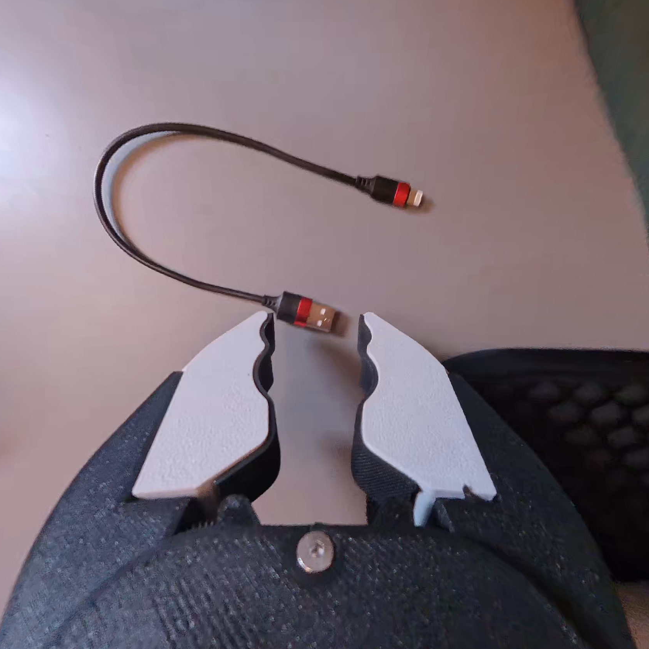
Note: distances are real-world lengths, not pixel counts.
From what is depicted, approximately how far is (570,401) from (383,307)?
10.1cm

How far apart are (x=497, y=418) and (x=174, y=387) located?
0.086 meters

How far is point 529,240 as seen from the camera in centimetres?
16.6

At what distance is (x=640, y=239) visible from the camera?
17.0 cm

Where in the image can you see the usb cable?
(99,204)

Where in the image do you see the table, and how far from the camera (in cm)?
(348, 67), 15.4 cm

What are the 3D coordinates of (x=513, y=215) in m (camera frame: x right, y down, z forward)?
(0.096, -0.055, 0.165)

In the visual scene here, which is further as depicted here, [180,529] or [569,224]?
[569,224]

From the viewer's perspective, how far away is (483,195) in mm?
163

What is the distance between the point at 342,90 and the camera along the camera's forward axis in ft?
0.507

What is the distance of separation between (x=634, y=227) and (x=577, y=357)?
0.249 ft

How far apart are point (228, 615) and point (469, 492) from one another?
0.048 meters

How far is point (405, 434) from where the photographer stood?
0.074 metres

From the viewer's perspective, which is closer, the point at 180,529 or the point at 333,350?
the point at 180,529

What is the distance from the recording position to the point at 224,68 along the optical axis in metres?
0.150

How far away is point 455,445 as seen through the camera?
0.072m

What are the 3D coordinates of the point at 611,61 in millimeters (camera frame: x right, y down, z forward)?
(135, -123, 157)

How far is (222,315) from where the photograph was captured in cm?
15.8

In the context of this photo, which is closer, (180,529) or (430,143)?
(180,529)
